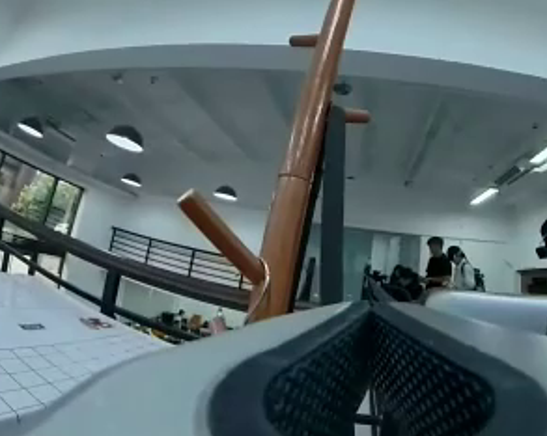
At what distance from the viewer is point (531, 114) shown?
2439 mm

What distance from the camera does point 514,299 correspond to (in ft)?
0.302

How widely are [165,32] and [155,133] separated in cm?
428.4

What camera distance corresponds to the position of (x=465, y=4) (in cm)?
100.8

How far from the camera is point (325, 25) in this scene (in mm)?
276

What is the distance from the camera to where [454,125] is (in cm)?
319.7

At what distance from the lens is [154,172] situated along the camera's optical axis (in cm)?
627.5

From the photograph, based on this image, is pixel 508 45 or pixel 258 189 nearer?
pixel 508 45

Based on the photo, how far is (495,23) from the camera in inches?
37.03

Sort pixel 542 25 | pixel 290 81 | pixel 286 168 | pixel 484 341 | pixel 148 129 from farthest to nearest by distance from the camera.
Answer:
pixel 148 129 → pixel 290 81 → pixel 542 25 → pixel 286 168 → pixel 484 341

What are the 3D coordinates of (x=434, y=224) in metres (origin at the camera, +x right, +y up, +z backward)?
(2.974, -0.208, -4.729)

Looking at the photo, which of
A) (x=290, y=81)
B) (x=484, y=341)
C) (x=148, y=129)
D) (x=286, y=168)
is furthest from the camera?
(x=148, y=129)

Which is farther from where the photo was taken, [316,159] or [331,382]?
[316,159]

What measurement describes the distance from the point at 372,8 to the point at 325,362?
164.8cm

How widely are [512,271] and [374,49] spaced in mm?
5448

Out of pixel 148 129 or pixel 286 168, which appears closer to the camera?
pixel 286 168

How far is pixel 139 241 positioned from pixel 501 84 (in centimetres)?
706.7

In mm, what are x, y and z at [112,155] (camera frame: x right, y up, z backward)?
(-3447, 1191, -5867)

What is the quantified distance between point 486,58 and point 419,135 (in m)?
2.999

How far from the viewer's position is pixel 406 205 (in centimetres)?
495.3

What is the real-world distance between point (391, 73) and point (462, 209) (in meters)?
4.560

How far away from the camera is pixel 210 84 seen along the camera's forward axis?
3.861 m

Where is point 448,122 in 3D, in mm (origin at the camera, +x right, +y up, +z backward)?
(2366, 1298, -3171)
